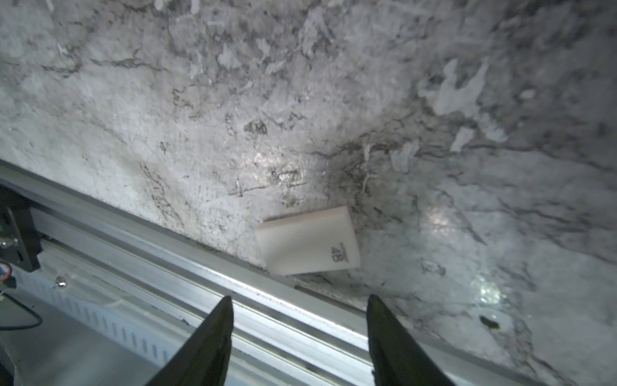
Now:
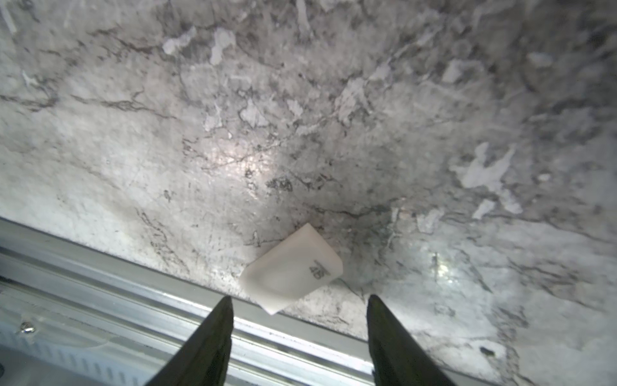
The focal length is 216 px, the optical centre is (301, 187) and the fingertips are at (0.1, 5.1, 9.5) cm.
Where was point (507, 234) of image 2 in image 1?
[494, 168]
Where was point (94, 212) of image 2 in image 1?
[109, 168]
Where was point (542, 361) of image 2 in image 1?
[561, 338]
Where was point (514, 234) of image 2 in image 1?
[501, 168]
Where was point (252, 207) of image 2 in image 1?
[232, 153]
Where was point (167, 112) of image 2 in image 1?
[159, 65]
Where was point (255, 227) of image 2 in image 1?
[237, 174]
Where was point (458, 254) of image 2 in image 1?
[440, 196]
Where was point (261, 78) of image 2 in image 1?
[233, 20]
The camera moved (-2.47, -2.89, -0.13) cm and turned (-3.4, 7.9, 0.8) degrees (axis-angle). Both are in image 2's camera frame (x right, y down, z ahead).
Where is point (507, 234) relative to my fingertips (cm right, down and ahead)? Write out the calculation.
Same point in image 1: (494, 168)
Lens distortion: small
Without the rotation = (494, 168) rotated by (3.4, -7.9, -0.8) degrees = (447, 155)
Parallax in y = 155 - 234 = -79 px
Pixels from centre = 155 - 187 = -32 px
Depth = (focal length · move down - pixels from centre · move ahead) / parallax = (216 · (-2.89) - (-32) · (-0.13)) / (-79) = (-624.24 - 4.16) / (-79) = -628.4 / (-79) = 8.0 cm
Right of the camera = (x - centre x) · depth / focal length = (507 - 301) · 8.0 / 216 = 7.6 cm
Down from the camera = (y - centre y) · depth / focal length = (234 - 187) · 8.0 / 216 = 1.7 cm
Offset = (right, down, depth) - fingertips = (7.6, 1.7, 8.0) - (0.1, 5.1, 9.5) = (7.5, -3.4, -1.5) cm
Between the fingers? no
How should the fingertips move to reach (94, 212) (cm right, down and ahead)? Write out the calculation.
Same point in image 1: (109, 168)
Lens distortion: small
Without the rotation = (109, 168) rotated by (3.4, -7.9, -0.8) degrees = (46, 154)
Parallax in y = 154 - 212 = -58 px
Pixels from centre = 154 - 187 = -33 px
Depth = (focal length · move down - pixels from centre · move ahead) / parallax = (216 · (-2.89) - (-33) · (-0.13)) / (-58) = (-624.24 - 4.29) / (-58) = -628.53 / (-58) = 10.8 cm
Right of the camera = (x - centre x) · depth / focal length = (94 - 301) · 10.8 / 216 = -10.4 cm
Down from the camera = (y - centre y) · depth / focal length = (212 - 187) · 10.8 / 216 = 1.2 cm
Offset = (right, down, depth) - fingertips = (-10.4, 1.2, 10.8) - (0.1, 5.1, 9.5) = (-10.5, -3.9, 1.3) cm
Between the fingers? no
